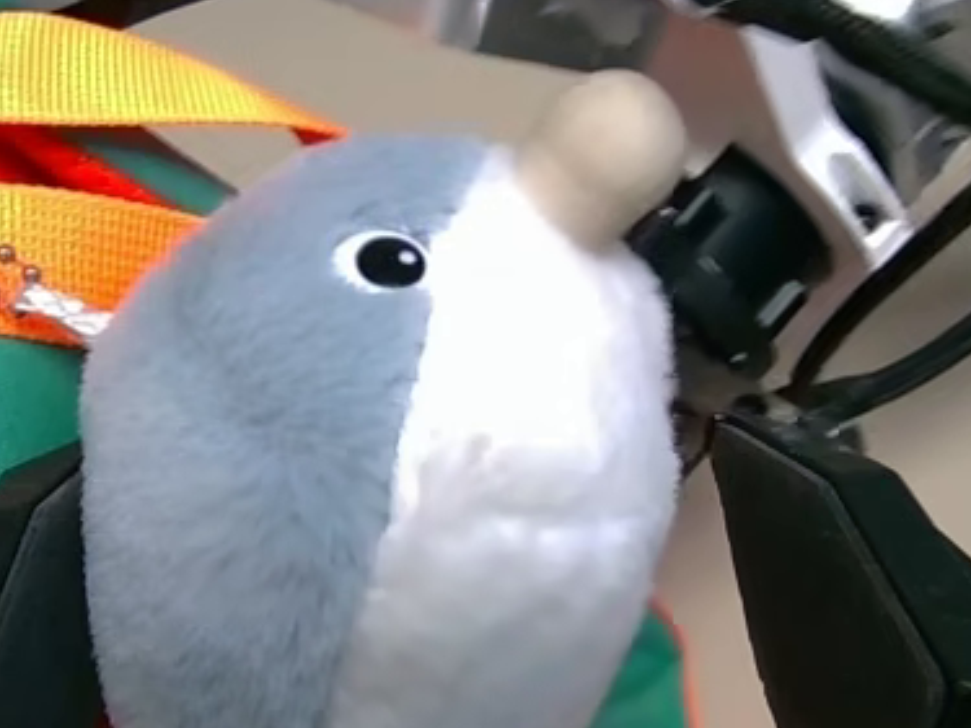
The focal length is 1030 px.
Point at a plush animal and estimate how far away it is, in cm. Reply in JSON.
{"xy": [368, 519], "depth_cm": 8.8}
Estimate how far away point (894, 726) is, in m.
0.080
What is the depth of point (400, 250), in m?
0.094
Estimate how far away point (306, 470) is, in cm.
8.9
